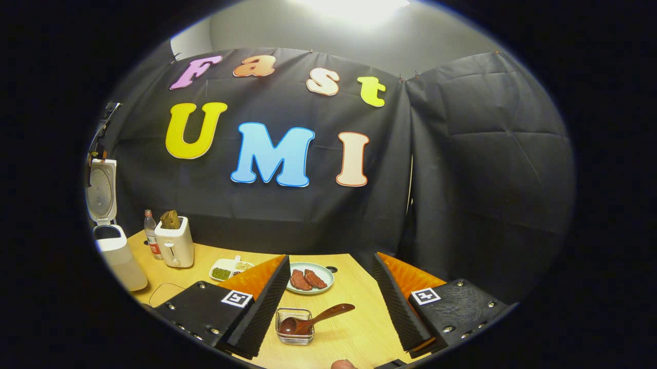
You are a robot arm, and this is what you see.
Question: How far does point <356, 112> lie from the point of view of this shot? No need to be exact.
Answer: roughly 0.77 metres

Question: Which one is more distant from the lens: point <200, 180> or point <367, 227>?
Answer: point <367, 227>

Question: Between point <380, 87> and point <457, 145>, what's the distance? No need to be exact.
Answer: roughly 0.61 metres

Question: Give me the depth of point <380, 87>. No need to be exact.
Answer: roughly 0.82 metres

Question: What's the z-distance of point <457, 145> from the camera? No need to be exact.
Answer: roughly 0.60 metres

